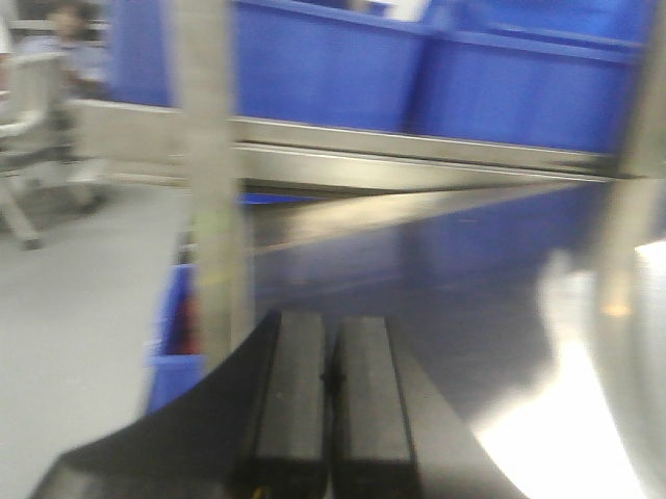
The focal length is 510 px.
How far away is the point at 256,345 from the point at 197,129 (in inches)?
20.56

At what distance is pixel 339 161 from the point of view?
690mm

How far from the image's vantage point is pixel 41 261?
121.62 inches

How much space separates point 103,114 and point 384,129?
0.393 meters

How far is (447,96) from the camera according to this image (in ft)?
2.436

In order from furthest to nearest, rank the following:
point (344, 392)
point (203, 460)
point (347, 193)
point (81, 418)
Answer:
point (81, 418) → point (347, 193) → point (344, 392) → point (203, 460)

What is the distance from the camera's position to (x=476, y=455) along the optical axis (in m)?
0.070

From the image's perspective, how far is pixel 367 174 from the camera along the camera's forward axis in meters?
0.707

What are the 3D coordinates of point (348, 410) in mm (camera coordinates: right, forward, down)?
(4, 82, 29)

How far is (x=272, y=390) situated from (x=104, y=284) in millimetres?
3017

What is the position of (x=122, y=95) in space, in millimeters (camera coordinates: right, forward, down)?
(-261, 679, -173)

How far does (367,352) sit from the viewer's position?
0.099m

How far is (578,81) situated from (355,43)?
1.071 feet

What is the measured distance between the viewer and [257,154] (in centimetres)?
66.1

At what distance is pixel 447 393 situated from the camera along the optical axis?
33.1 cm

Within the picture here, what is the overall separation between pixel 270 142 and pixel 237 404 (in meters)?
0.616

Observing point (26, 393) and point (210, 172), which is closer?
point (210, 172)

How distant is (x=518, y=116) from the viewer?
759 mm

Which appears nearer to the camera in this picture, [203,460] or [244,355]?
[203,460]

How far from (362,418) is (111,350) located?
245.8 centimetres

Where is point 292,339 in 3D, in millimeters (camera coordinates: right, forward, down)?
(-6, 104, 23)

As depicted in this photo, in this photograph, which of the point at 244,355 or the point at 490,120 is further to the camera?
the point at 490,120

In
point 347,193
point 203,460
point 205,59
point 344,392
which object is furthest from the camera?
point 347,193
